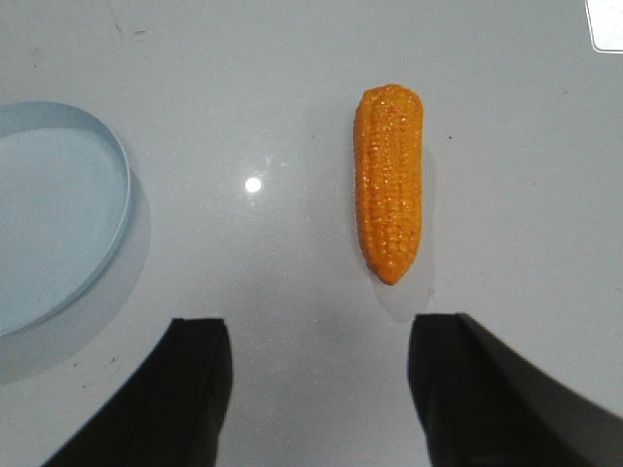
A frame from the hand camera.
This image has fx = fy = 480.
Along the camera's viewing axis, point <286, 48> is 39.5 centimeters out.
Point <528, 88> lies at roughly 35.8 centimeters from the camera.
Point <320, 174> and point <528, 88> are 16.9 centimeters apart.
Point <357, 346> sits 28.5 centimeters from the camera.
The segment joining point <259, 74> and point <118, 359> has a length of 23.5 centimeters.
